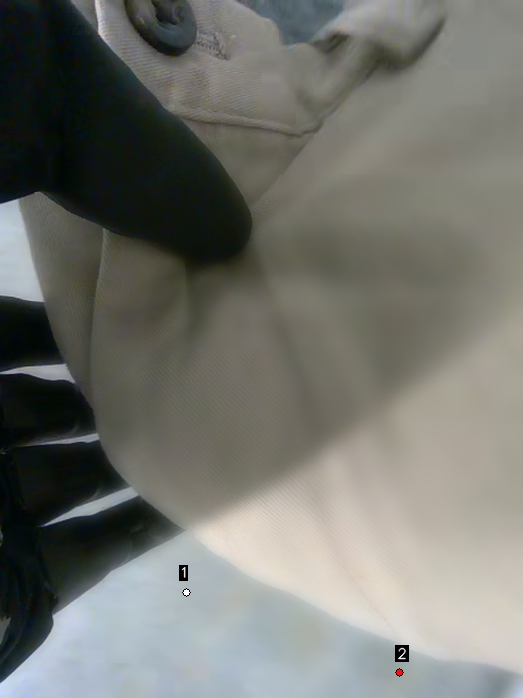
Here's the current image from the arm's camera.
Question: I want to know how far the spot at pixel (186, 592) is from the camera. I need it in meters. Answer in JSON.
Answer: {"value_m": 0.483}

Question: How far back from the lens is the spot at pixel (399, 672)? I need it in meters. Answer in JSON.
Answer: {"value_m": 0.451}

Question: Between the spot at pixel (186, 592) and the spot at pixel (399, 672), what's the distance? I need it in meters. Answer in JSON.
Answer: {"value_m": 0.244}

